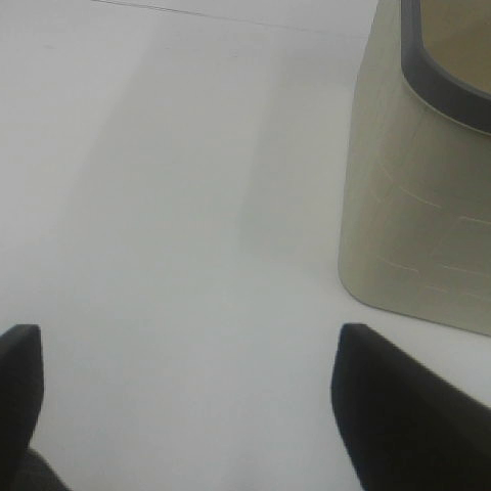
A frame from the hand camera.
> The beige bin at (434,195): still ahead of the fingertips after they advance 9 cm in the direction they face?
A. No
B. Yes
B.
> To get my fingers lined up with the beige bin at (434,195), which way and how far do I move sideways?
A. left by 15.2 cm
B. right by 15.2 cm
B.
